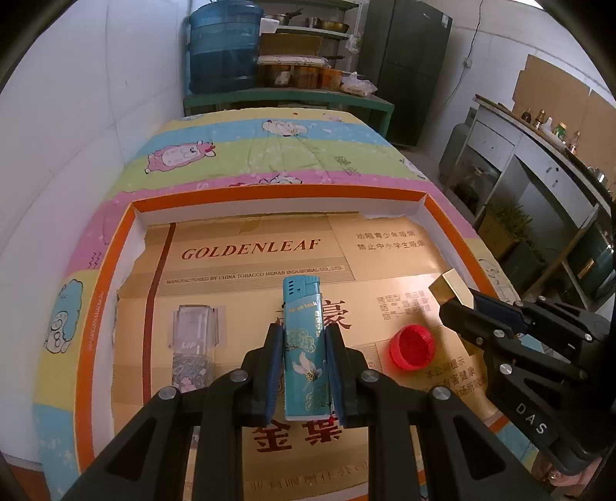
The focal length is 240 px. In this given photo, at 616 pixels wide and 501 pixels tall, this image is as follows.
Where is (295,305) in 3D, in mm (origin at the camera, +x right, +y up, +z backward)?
(-5, -20, -129)

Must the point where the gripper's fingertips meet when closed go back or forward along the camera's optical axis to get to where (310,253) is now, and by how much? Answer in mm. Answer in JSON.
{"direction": "forward", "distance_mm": 58}

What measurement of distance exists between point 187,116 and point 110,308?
0.82 m

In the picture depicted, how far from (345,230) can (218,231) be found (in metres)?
0.11

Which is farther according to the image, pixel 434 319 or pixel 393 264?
pixel 393 264

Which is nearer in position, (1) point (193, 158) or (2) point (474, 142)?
(1) point (193, 158)

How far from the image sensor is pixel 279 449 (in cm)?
10.1

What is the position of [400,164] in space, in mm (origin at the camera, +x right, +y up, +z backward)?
(161, 176, -347)

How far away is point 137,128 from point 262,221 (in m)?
0.39

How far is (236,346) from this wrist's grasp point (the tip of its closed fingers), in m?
0.04

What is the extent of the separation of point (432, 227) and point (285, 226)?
0.15 meters

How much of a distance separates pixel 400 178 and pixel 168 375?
356 millimetres

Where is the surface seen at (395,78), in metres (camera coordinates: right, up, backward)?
(0.709, 1.491, -1.303)

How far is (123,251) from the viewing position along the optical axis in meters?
0.15

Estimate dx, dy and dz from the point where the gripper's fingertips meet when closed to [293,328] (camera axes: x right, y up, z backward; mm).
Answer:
(-6, 4, 10)

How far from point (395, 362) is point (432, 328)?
0.04m

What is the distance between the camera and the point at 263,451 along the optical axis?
0.325 ft

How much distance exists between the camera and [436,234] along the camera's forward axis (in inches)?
8.45

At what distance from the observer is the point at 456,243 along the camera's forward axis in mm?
190

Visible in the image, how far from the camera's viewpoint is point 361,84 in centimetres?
70.7

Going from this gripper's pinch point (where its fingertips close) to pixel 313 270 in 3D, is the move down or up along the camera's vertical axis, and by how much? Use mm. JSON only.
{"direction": "up", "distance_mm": 34}

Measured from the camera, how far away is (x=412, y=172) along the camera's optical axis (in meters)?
0.33

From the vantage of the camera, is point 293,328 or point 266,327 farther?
point 266,327

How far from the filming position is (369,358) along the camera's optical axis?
138 mm

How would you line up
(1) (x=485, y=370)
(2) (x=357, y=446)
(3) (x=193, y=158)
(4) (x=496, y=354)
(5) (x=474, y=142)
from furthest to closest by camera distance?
(5) (x=474, y=142), (3) (x=193, y=158), (1) (x=485, y=370), (2) (x=357, y=446), (4) (x=496, y=354)

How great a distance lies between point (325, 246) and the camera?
19.5 centimetres

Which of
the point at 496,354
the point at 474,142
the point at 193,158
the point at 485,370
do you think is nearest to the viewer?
the point at 496,354
